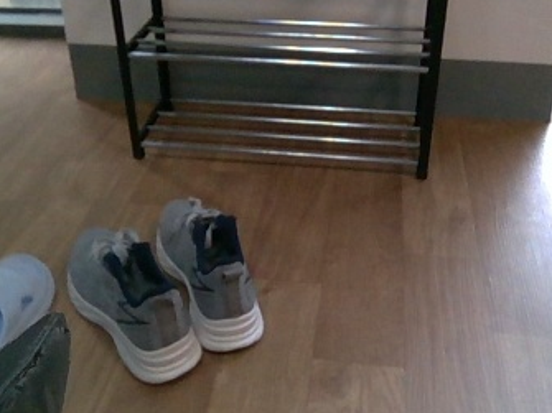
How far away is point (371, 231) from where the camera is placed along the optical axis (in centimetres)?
94.7

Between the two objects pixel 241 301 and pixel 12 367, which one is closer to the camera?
pixel 12 367

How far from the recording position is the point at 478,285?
2.770 feet

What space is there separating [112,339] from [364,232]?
1.242 ft

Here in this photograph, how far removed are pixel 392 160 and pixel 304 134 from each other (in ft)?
0.604

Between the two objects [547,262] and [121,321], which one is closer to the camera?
[121,321]

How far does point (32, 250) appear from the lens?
90.5 cm

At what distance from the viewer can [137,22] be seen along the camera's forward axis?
3.851 feet

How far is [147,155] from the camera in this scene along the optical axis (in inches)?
44.06

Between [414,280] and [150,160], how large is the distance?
498 millimetres

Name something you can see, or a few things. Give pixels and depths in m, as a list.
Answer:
- sneakers (132,296): 0.698 m

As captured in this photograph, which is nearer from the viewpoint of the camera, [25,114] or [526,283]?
[526,283]

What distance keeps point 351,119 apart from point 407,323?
50.3cm

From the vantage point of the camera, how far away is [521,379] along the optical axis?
722 mm

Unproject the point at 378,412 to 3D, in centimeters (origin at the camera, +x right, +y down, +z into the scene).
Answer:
(10.7, 21.6, 69.1)

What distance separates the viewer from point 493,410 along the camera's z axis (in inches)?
27.14

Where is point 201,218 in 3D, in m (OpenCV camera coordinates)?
(-0.084, 0.013, 0.751)

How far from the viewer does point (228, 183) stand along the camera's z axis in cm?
105.3
